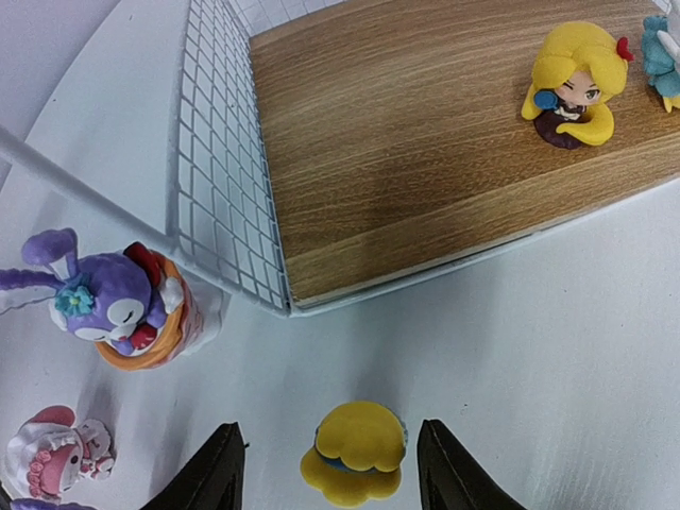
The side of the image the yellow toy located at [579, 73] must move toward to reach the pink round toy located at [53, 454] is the left.
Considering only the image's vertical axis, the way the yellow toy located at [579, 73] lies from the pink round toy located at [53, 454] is up.
